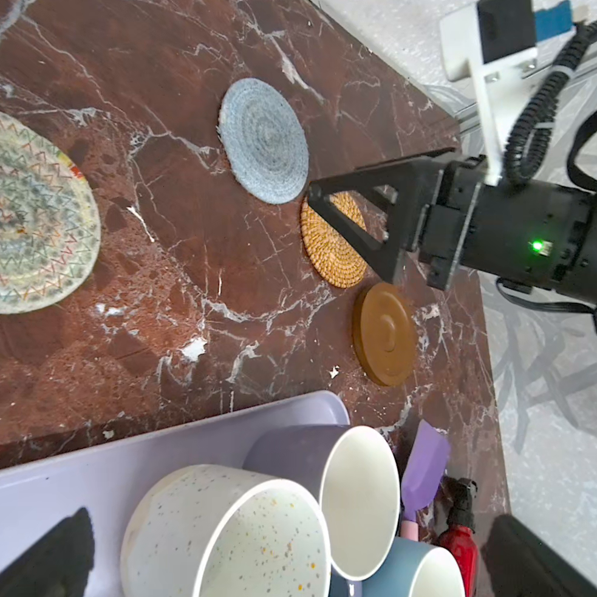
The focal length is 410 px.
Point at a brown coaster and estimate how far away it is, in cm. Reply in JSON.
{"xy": [381, 331], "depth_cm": 46.0}
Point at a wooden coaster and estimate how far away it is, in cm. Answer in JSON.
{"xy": [336, 260], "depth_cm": 42.4}
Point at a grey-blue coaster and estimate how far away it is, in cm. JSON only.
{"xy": [259, 129], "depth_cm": 37.1}
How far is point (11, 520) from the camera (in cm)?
20.9
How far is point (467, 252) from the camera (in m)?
0.25
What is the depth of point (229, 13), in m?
0.38
